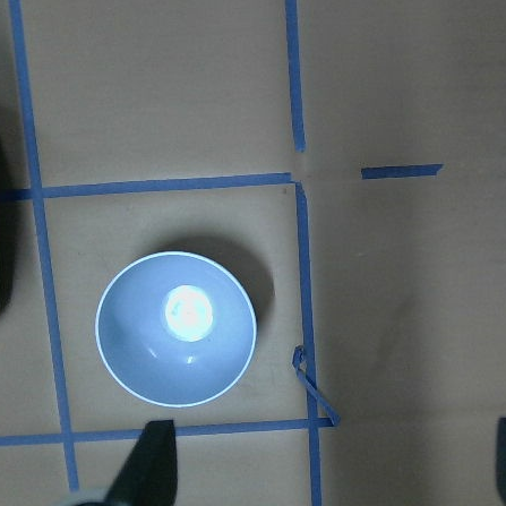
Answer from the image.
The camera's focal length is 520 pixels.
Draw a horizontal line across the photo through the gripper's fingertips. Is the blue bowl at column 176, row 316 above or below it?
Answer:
In the photo, the blue bowl at column 176, row 316 is above the gripper's fingertips.
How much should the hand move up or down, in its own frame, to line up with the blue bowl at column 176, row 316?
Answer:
It's 2.1 inches down in the gripper's frame.
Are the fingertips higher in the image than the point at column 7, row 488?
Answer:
Yes.
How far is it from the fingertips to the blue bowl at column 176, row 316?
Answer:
Around 13.8 inches, I'd say.
